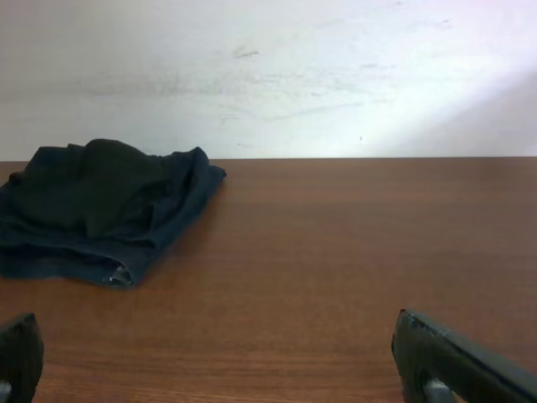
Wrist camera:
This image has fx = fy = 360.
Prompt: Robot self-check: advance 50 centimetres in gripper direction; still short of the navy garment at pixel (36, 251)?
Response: nope

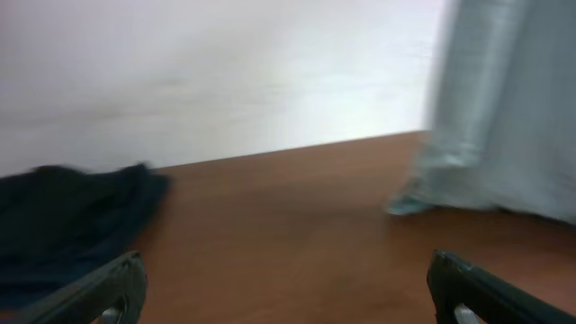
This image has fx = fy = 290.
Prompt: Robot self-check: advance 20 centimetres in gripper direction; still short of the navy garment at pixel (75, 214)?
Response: yep

